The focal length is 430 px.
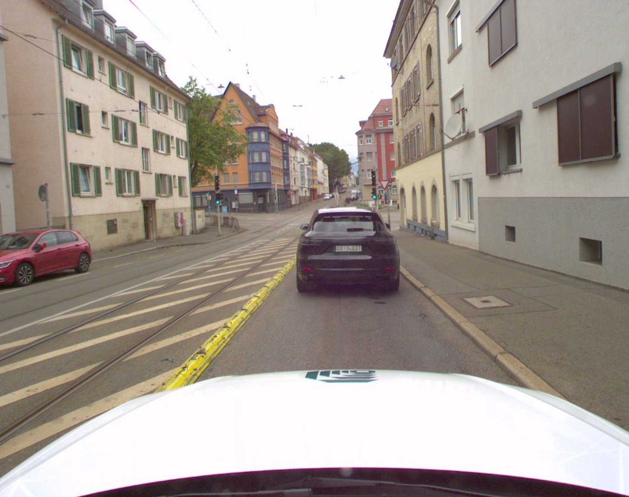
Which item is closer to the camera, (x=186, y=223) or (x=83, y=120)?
(x=83, y=120)

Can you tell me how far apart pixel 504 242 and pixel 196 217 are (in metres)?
30.5

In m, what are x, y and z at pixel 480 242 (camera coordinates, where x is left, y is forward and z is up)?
(-5.03, 12.72, 0.21)

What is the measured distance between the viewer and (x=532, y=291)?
22.5 ft

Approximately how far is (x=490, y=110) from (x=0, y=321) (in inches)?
459

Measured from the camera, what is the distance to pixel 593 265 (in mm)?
7065

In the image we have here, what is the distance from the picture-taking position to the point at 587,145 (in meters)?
6.69

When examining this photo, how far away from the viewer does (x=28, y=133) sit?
62.6 feet

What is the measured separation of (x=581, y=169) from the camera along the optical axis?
7195 mm

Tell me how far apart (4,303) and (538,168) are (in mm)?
11261

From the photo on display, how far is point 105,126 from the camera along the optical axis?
22969 mm

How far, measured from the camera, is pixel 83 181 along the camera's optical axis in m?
21.4

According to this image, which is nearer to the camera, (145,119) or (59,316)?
(59,316)

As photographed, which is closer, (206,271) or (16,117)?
(206,271)

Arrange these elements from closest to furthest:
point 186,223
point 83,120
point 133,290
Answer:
point 133,290 < point 83,120 < point 186,223

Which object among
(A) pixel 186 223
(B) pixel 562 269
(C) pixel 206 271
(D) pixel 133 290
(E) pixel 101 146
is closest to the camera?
(B) pixel 562 269

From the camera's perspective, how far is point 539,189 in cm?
879

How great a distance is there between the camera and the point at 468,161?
13897 mm

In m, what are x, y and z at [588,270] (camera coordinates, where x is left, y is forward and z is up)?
(-4.72, 7.20, -0.36)

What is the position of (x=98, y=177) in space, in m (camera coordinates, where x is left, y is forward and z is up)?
(10.89, 22.01, 3.61)

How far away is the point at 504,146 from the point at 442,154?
5.93 m

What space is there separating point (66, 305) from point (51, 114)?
572 inches

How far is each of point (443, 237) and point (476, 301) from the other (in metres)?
12.0
